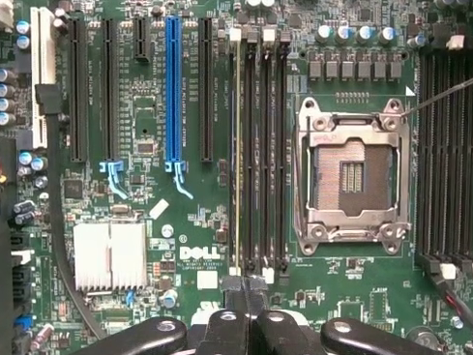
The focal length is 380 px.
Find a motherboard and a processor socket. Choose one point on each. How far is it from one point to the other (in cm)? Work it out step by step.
Motherboard: at (241, 140), depth ≈ 24.9 cm
Processor socket: at (350, 155), depth ≈ 25.0 cm
Difference across the image ≈ 7.3 cm
Depth difference = 25.0 - 24.9 = 0.1 cm
Total distance = √(difference across the image² + depth difference²) = √(7.3² + 0.1²) = 7.3 cm
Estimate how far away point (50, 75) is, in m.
0.24
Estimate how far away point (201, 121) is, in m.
0.25
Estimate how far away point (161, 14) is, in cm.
24.7
